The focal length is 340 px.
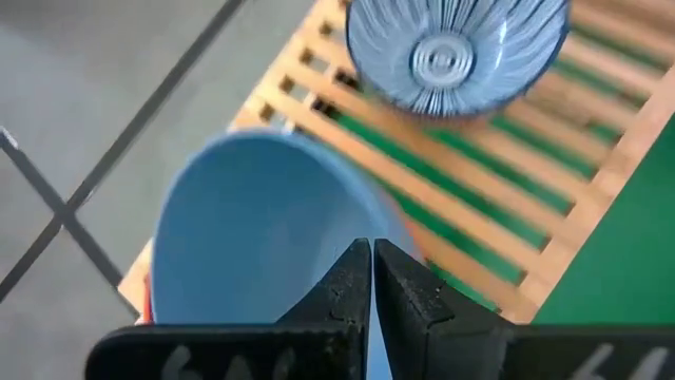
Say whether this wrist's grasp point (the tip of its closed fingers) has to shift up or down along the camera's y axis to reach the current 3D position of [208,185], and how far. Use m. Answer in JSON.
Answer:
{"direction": "up", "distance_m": 0.023}

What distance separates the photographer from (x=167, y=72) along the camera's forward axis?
57.39 inches

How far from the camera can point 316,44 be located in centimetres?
26.7

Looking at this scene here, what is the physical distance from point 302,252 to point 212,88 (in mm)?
1376

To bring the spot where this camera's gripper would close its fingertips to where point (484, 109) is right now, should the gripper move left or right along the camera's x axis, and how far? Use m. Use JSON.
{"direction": "right", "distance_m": 0.064}

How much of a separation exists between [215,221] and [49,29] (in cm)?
211.6

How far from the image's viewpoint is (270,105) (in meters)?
0.266

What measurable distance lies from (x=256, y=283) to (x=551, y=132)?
20.9 cm

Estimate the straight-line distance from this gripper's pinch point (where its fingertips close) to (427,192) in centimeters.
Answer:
13.1

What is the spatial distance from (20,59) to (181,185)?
2.168m

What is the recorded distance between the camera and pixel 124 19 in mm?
1543

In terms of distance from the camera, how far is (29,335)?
138.8 centimetres

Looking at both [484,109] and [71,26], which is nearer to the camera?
[484,109]

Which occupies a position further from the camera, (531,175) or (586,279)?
(586,279)

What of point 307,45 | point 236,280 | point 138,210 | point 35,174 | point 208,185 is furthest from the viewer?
point 35,174

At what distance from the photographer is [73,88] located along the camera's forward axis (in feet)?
5.063

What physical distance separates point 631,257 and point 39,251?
1935mm

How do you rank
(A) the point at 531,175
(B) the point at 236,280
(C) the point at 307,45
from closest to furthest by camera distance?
(B) the point at 236,280 → (A) the point at 531,175 → (C) the point at 307,45

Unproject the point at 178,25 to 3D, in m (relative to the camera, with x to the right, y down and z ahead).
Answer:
(-0.708, -0.734, 1.483)

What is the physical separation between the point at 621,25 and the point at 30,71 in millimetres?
2212

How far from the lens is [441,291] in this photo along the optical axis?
0.228ft

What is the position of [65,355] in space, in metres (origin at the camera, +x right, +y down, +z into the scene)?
(-1.083, 0.637, 1.334)

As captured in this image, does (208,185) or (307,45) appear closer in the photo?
(208,185)

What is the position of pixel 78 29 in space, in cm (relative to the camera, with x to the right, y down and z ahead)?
(-123.0, -77.3, 158.7)

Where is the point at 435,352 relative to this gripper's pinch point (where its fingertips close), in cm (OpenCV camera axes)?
(0.5, 0.7, -5.5)

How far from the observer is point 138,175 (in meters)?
1.404

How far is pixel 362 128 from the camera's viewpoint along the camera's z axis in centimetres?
27.0
